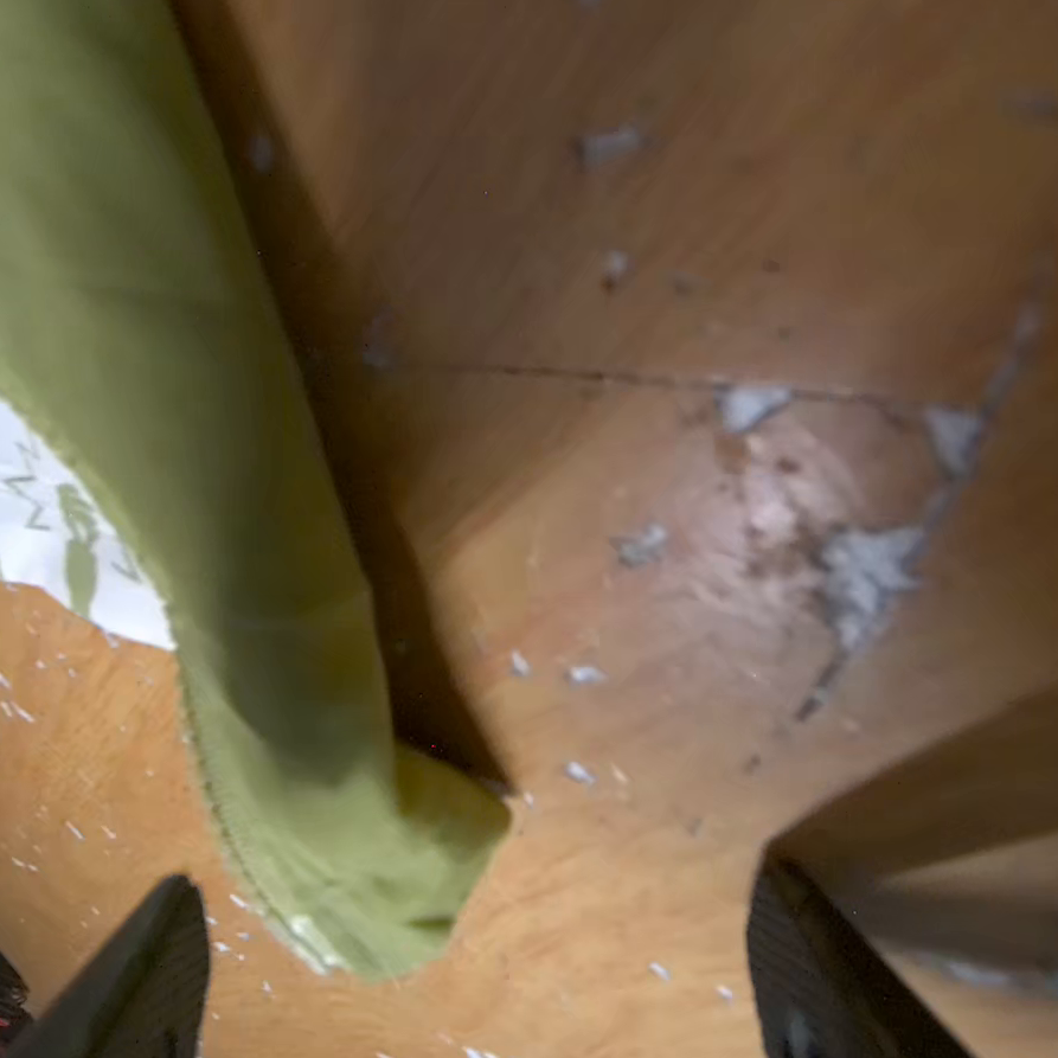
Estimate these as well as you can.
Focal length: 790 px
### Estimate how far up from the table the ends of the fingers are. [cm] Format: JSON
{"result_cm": 2.1}

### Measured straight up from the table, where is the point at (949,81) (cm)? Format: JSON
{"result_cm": 0.0}

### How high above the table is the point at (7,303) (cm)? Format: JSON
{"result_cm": 1.6}

